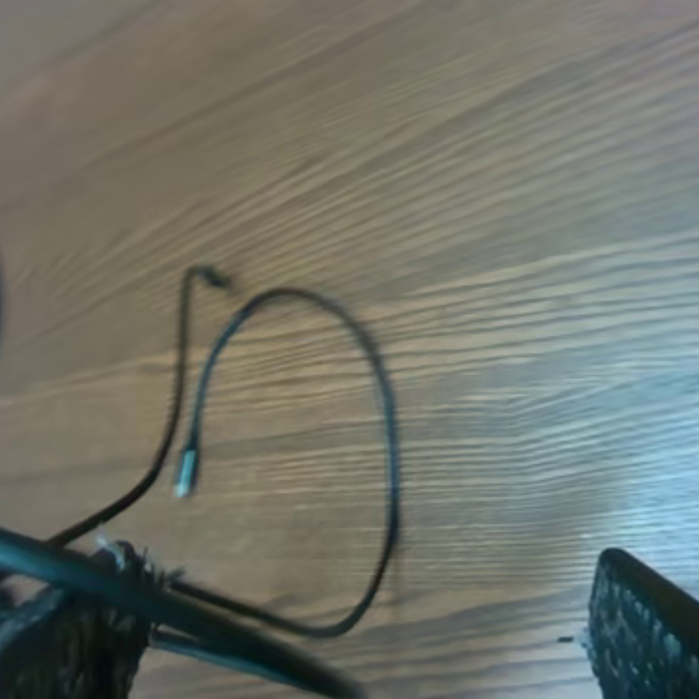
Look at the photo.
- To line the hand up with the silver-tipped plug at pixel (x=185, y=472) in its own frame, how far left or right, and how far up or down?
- 5.0 inches left and 6.9 inches down
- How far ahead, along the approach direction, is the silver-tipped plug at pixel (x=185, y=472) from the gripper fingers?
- 10.5 inches
